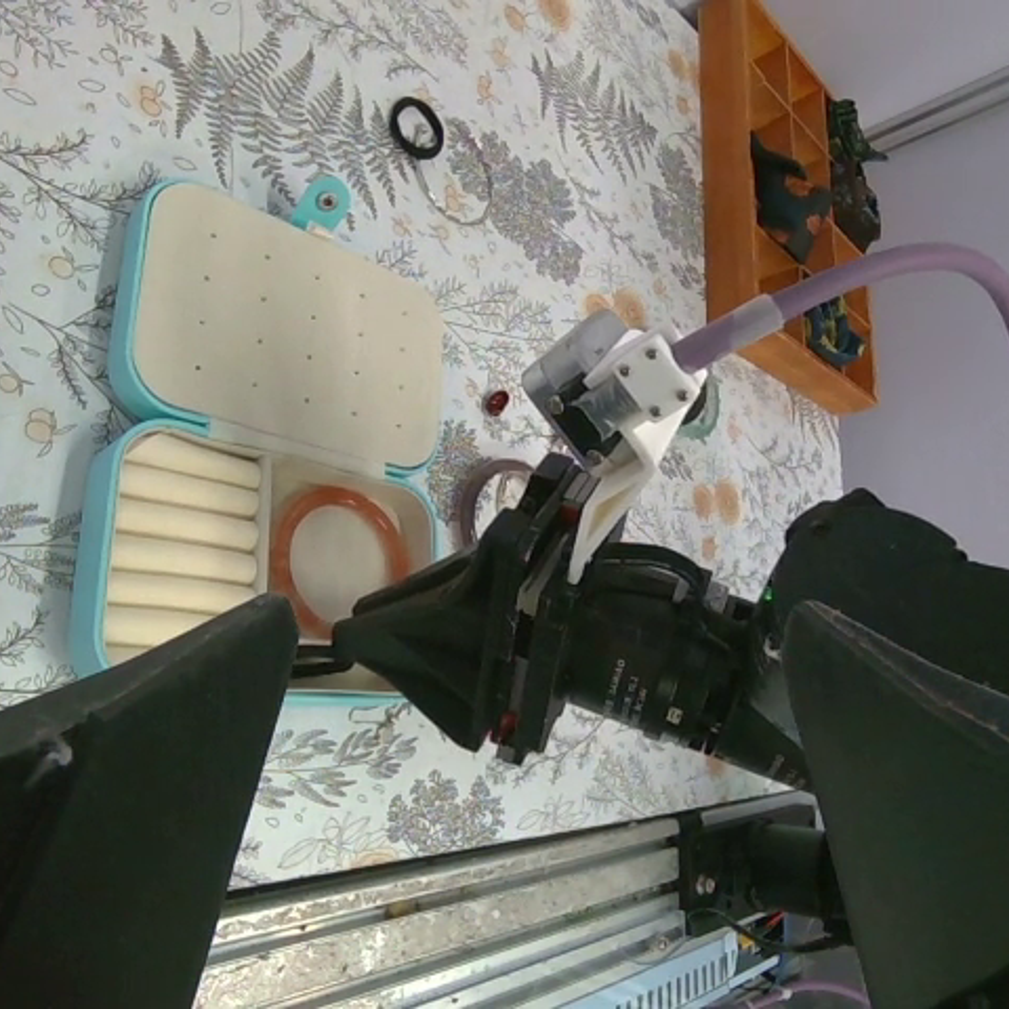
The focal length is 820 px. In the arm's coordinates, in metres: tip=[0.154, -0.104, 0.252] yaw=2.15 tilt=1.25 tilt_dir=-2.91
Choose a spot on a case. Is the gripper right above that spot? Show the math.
Case: at (265, 345)
Going straight down, the gripper lands at: (75, 661)
Gap right in the picture ≈ 0.052 m
Gap up in the picture ≈ 0.140 m
Picture right, in the arm's axes = (cos(yaw), sin(yaw)) = (cos(2.15), sin(2.15)) = (-0.547, 0.837)
Picture up, in the arm's axes = (-sin(yaw), cos(yaw)) = (-0.837, -0.547)
Move = gap right · picture right + gap up · picture up = 0.052 · (-0.547, 0.837) + 0.140 · (-0.837, -0.547) = (-0.146, -0.033) m
Goal = tip + move = (0.154, -0.104) + (-0.146, -0.033) = (0.008, -0.137) m
Distance to move = √((-0.146)² + (-0.033)²) = 0.150 m
Lined up (within 0.02 m)? 0.150 ≥ 0.02, so no
